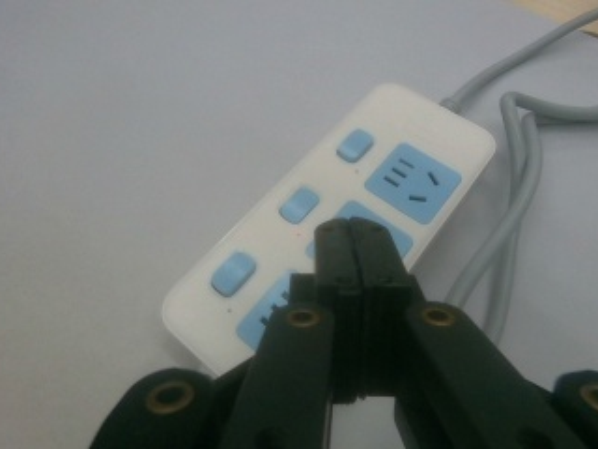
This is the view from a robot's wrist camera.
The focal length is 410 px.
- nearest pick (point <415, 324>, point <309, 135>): point <415, 324>
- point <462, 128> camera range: 20.2 centimetres
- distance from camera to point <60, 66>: 27.1 centimetres
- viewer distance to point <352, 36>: 28.1 centimetres
